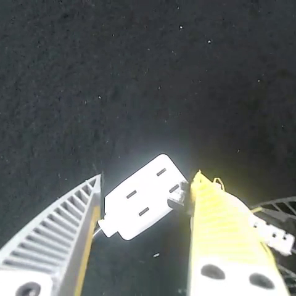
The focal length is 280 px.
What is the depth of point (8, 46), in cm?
20.7
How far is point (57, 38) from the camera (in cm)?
21.0
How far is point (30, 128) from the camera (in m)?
0.189
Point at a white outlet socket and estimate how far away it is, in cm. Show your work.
Pixel: (139, 206)
Endpoints: (125, 179), (156, 222)
Span in pixels = √((156 − 125)² + (222 − 179)²) = 53 px
Real span ≈ 3.1 cm
Depth = focal length × real span / span in pixels = 280 × 3.1 / 53 = 16.4 cm
